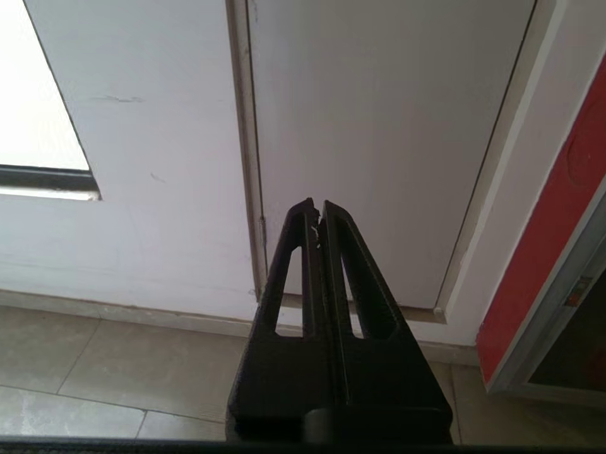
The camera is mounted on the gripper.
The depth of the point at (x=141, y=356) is 1345mm.
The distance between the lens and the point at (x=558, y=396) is 1052mm.
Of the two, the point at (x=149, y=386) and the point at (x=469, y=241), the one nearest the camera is the point at (x=469, y=241).
